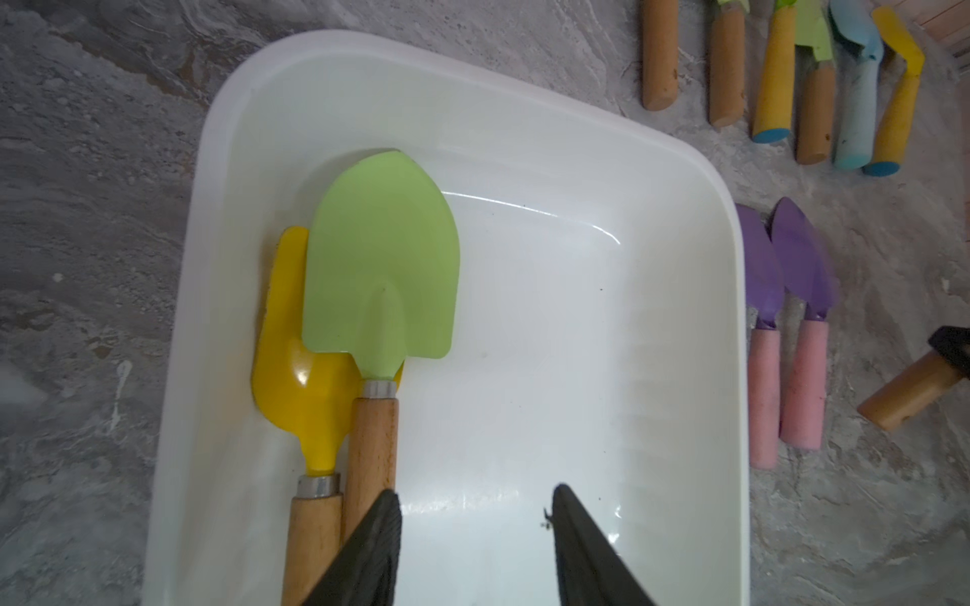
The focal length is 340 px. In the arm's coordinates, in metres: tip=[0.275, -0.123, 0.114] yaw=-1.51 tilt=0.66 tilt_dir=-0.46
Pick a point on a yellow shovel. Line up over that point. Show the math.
Yellow shovel: at (304, 384)
Spot straight below the gripper: (414, 426)
Gap right in the image ≈ -0.052 m
Gap up in the image ≈ 0.025 m
Image right, in the arm's axes = (cos(yaw), sin(yaw)) = (cos(-1.51), sin(-1.51)) = (0.061, -0.998)
Image up, in the arm's axes = (-sin(yaw), cos(yaw)) = (0.998, 0.061)
Move = gap right × image right + gap up × image up = -0.052 × (0.061, -0.998) + 0.025 × (0.998, 0.061) = (0.022, 0.053) m
New position = tip + move = (0.275, -0.123) + (0.022, 0.053) = (0.297, -0.070) m
Distance to move = √(0.022² + 0.053²) = 0.057 m
Lined up already (within 0.02 m)? 0.057 ≥ 0.02, so no
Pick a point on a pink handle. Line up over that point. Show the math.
Pink handle: at (803, 411)
Spot straight below the gripper: (414, 426)
Gap right in the image ≈ 0.322 m
Gap up in the image ≈ -0.014 m, after correcting for the viewing angle (in raw pixels, the point is above the landing spot)
Image right, in the arm's axes = (cos(yaw), sin(yaw)) = (cos(-1.51), sin(-1.51)) = (0.061, -0.998)
Image up, in the arm's axes = (-sin(yaw), cos(yaw)) = (0.998, 0.061)
Move = gap right × image right + gap up × image up = 0.322 × (0.061, -0.998) + (-0.014) × (0.998, 0.061) = (0.006, -0.322) m
New position = tip + move = (0.275, -0.123) + (0.006, -0.322) = (0.281, -0.445) m
Distance to move = √(0.006² + (-0.322)²) = 0.322 m
Lined up already (within 0.02 m)? 0.322 ≥ 0.02, so no
